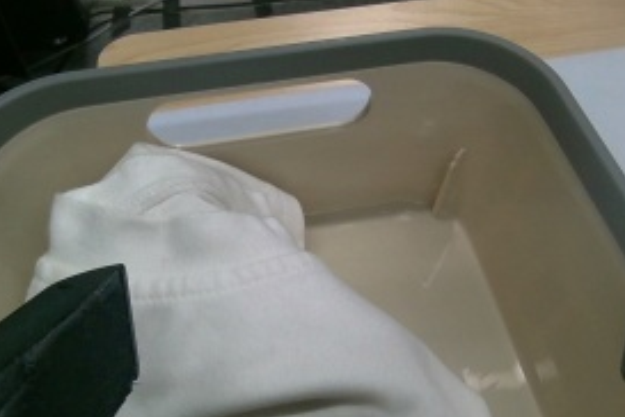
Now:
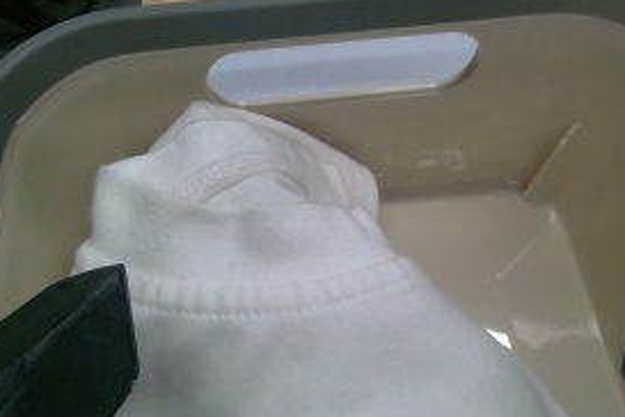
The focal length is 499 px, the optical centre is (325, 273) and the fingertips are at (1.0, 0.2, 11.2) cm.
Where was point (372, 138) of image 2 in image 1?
[294, 171]
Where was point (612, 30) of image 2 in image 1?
[471, 74]
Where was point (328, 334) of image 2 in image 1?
[240, 307]
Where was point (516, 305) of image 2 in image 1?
[433, 306]
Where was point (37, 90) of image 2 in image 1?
[4, 137]
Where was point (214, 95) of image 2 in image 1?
[154, 138]
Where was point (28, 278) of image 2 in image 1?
out of view
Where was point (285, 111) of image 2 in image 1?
[215, 150]
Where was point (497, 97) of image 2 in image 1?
[393, 131]
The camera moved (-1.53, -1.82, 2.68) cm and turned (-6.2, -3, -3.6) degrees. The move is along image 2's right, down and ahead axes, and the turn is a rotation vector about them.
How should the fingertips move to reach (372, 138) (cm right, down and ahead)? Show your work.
Match in image 1: (294, 171)
Lens distortion: small
Corrected for the turn = (294, 171) rotated by (6.2, 3, 3.6) degrees = (328, 112)
Shift in x = 328 − 372 = -44 px
Pixels from centre = 328 − 325 = 3 px
Depth = (focal length × move right − pixels from centre × move ahead) ÷ shift = (499 × (-1.53) − 3 × 2.68) ÷ (-44) = (-763.47 − 8.04) ÷ (-44) = -771.51 ÷ (-44) = 17.5 cm
Right of the camera = (x − centre x) × depth ÷ focal length = (372 − 325) × 17.5 ÷ 499 = 1.6 cm
Down from the camera = (y − centre y) × depth ÷ focal length = (138 − 273) × 17.5 ÷ 499 = -4.7 cm
Offset = (right, down, depth) − fingertips = (1.6, -4.7, 17.5) − (1.0, 0.2, 11.2) = (0.6, -4.9, 6.3) cm
Is that point where the fingertips would close? no
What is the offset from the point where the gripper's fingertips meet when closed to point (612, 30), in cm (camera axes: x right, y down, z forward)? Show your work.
Match in image 1: (471, 74)
Lens distortion: small
Corrected for the turn = (471, 74) rotated by (6.2, 3, 3.6) degrees = (523, 15)
Shift in x = 523 − 612 = -89 px
Pixels from centre = 523 − 325 = 198 px
Depth = (focal length × move right − pixels from centre × move ahead) ÷ shift = (499 × (-1.53) − 198 × 2.68) ÷ (-89) = (-763.47 − 530.64) ÷ (-89) = -1294.11 ÷ (-89) = 14.5 cm
Right of the camera = (x − centre x) × depth ÷ focal length = (612 − 325) × 14.5 ÷ 499 = 8.3 cm
Down from the camera = (y − centre y) × depth ÷ focal length = (30 − 273) × 14.5 ÷ 499 = -7.1 cm
Offset = (right, down, depth) − fingertips = (8.3, -7.1, 14.5) − (1.0, 0.2, 11.2) = (7.3, -7.3, 3.3) cm
Is that point where the fingertips would close? no
